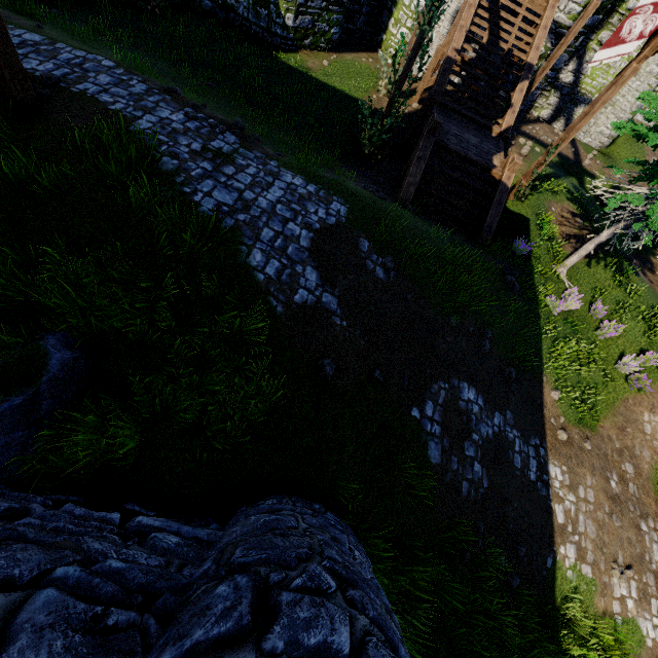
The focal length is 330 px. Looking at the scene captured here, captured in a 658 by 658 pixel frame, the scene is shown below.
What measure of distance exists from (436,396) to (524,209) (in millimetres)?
10082

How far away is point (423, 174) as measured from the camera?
10.8m

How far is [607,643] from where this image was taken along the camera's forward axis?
7.63 m

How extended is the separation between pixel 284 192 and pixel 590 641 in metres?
12.2

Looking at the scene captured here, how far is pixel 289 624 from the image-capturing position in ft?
5.59

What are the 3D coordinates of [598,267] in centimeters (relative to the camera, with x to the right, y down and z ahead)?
(1128, -256, 1375)

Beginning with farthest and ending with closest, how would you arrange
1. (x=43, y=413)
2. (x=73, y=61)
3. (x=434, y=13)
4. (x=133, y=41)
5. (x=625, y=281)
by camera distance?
(x=625, y=281), (x=133, y=41), (x=434, y=13), (x=73, y=61), (x=43, y=413)

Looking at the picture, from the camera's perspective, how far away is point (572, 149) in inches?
718

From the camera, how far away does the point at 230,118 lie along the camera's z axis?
10.6 meters

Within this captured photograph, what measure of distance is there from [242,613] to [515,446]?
8.40m

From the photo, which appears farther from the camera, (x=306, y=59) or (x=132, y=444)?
(x=306, y=59)

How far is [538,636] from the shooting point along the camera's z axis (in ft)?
22.6

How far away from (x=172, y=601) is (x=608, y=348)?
1462 cm

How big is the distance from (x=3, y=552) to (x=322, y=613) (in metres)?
1.92

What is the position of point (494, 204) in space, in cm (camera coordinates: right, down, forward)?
(550, -416, 1097)

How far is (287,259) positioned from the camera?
6.08 meters

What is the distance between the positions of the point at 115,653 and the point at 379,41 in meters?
24.8

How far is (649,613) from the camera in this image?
26.8 ft

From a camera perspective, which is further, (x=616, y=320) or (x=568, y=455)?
(x=616, y=320)

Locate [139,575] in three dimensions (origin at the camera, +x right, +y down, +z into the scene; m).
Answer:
(-1.25, 1.62, 2.16)

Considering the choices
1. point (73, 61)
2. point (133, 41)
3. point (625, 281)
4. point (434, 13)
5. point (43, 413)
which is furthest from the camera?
point (625, 281)

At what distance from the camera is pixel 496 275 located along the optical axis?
9.92 meters

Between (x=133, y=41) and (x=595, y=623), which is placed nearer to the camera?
(x=595, y=623)
